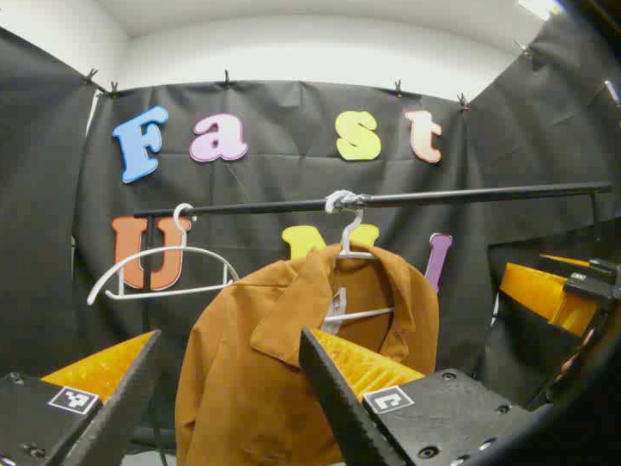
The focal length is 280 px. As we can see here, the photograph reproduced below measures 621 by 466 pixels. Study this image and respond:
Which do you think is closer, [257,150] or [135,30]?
[257,150]

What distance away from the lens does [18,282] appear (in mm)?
498

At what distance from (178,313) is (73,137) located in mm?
953

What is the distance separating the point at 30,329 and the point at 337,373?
3.479ft

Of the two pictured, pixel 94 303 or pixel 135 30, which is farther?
pixel 135 30

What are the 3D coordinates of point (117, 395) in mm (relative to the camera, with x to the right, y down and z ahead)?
(-61, 69, 63)

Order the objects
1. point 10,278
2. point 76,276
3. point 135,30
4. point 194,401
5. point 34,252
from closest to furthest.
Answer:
point 194,401
point 10,278
point 34,252
point 76,276
point 135,30

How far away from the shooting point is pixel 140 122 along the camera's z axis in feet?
3.024

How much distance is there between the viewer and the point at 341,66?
161.9 centimetres

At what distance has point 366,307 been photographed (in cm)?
38.7

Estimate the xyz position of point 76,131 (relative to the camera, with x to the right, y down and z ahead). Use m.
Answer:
(-0.969, -0.496, 0.777)

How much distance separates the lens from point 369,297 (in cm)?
38.8

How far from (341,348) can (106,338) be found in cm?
111.1

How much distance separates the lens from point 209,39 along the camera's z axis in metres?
1.749

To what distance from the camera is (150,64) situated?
5.561 feet

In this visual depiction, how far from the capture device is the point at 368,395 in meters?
0.081

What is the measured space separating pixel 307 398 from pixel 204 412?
127 millimetres

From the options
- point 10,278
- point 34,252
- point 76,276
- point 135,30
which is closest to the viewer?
point 10,278

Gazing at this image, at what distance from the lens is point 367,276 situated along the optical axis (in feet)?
1.283

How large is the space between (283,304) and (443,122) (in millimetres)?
1148

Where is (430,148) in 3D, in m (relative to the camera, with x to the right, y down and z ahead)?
(0.522, -0.373, 1.022)

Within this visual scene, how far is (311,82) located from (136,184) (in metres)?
0.911

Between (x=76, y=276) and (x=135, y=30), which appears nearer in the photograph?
(x=76, y=276)
